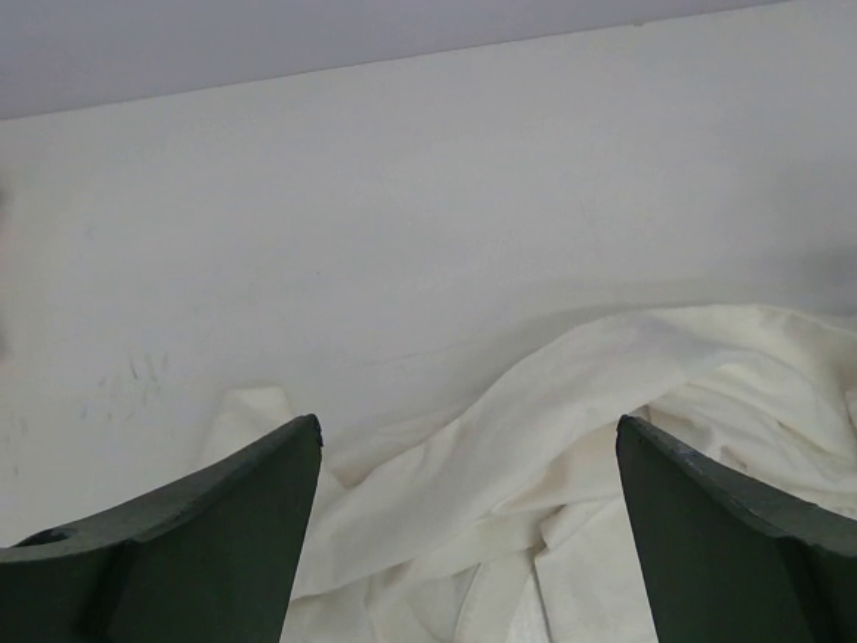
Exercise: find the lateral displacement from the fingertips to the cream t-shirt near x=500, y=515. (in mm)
Just about 16 millimeters right.
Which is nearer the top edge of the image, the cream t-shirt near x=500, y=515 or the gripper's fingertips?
The gripper's fingertips are nearer the top of the image than the cream t-shirt near x=500, y=515.
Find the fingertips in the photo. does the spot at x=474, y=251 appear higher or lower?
In the photo, the spot at x=474, y=251 appears higher than the fingertips.
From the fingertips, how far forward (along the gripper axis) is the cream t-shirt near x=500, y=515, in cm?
Roughly 5.5 centimeters.
